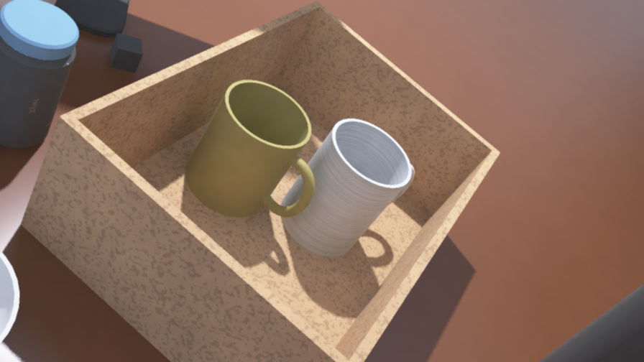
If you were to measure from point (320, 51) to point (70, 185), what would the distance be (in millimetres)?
372

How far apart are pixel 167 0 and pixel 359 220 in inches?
15.50

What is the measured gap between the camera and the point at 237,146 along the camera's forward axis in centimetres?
59.8

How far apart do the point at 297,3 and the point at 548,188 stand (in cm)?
45.0

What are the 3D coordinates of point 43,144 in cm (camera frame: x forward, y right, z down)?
(60.3, -24.1, -3.1)

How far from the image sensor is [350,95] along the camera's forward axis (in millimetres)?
790

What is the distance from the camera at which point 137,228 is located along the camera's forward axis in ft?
1.57

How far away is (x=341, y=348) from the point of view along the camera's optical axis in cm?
55.1

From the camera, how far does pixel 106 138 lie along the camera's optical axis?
0.54 metres

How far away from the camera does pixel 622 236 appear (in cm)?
102.5

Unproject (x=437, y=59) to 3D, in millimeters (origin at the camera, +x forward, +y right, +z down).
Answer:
(1116, 185, -195)

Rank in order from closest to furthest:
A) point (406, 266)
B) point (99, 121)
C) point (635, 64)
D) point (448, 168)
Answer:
point (99, 121) < point (406, 266) < point (448, 168) < point (635, 64)

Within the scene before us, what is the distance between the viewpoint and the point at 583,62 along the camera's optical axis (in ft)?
4.81

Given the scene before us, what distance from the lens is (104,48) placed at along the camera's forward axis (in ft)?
2.39

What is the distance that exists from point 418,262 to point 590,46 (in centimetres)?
119.5

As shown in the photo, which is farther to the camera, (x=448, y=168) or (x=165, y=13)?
(x=165, y=13)

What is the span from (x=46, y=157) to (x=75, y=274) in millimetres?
98

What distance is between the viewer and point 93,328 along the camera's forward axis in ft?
1.68

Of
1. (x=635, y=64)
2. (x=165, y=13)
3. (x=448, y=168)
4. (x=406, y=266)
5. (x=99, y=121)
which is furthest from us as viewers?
(x=635, y=64)

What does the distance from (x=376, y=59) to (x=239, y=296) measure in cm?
38.0

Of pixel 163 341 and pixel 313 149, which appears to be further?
pixel 313 149

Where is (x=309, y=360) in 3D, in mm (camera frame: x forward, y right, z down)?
(455, -8, 117)

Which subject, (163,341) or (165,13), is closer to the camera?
(163,341)
